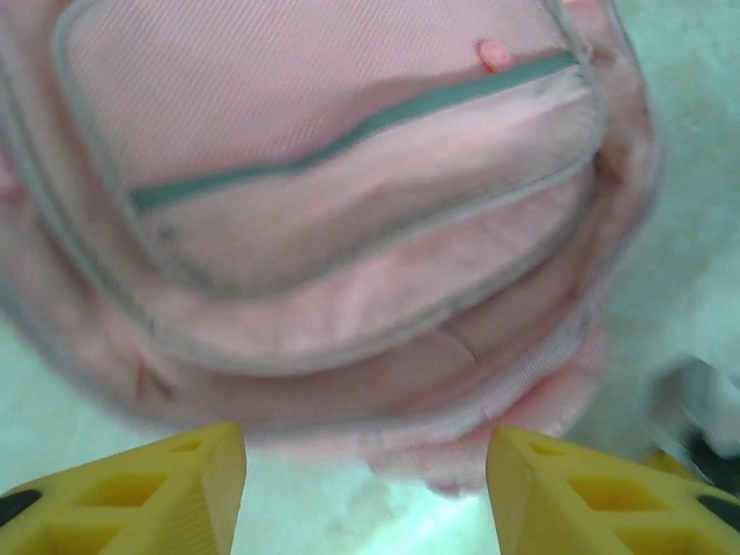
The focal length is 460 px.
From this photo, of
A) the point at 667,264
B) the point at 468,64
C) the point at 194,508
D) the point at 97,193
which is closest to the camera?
the point at 194,508

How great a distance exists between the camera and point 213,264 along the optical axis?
16.6 centimetres

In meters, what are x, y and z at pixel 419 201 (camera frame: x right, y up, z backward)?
(0.024, 0.033, -0.191)

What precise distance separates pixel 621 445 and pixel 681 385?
0.12 meters

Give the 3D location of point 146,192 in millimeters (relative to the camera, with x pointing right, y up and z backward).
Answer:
(-78, 32, -163)

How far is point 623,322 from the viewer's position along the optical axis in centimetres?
30.3

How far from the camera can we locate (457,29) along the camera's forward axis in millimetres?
211

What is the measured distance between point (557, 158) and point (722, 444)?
0.13 metres

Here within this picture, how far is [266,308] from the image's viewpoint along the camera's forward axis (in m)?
0.17

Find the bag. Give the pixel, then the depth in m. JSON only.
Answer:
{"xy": [347, 231], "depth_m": 0.181}

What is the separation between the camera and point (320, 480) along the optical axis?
9.30 inches

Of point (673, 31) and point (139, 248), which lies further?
point (673, 31)

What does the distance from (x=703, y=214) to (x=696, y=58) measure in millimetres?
126

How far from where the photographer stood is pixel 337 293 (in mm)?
181

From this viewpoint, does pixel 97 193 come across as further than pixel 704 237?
No

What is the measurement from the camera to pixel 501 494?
8.6 centimetres

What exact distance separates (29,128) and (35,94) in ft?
0.04

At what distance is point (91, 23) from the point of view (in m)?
0.16
